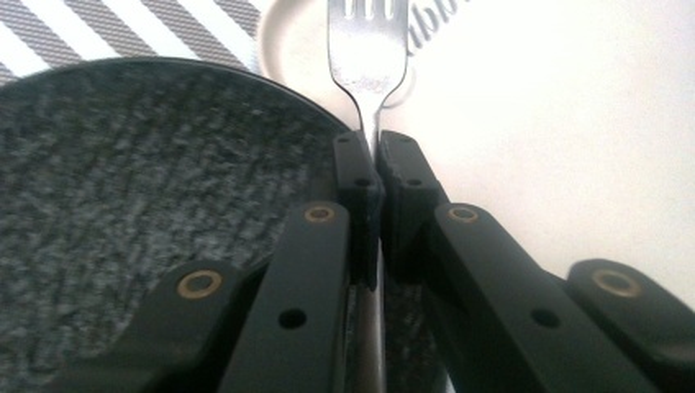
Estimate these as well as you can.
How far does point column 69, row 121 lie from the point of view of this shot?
~0.126 m
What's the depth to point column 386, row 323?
~0.131 m
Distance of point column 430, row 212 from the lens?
~0.087 m
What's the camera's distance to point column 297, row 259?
~0.067 m
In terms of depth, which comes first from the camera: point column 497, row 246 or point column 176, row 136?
Point column 497, row 246
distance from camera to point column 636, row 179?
~0.172 m
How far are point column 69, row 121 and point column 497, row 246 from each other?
~0.145 m
